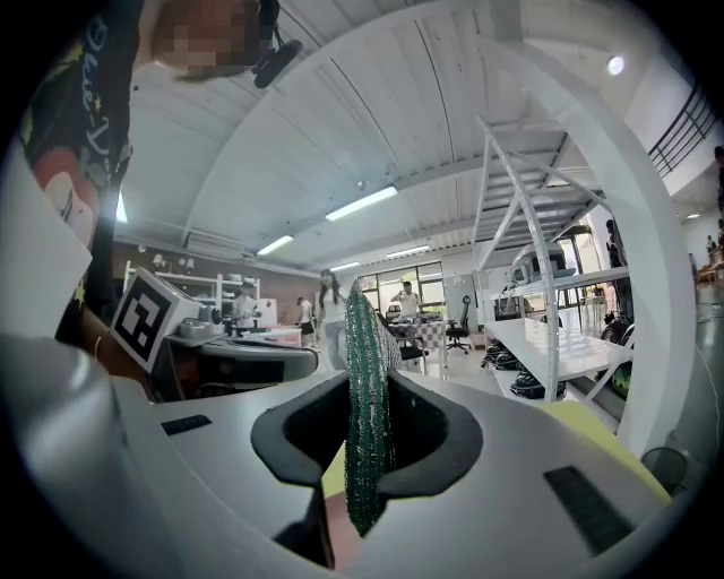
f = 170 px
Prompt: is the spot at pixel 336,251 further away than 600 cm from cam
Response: no

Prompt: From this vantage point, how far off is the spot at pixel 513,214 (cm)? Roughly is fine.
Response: 72

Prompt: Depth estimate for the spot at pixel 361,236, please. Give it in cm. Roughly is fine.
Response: 425

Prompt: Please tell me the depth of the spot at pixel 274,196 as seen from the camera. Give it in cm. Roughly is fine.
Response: 237

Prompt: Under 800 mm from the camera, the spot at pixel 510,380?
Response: no

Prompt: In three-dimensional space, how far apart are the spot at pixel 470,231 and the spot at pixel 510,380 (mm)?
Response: 4053

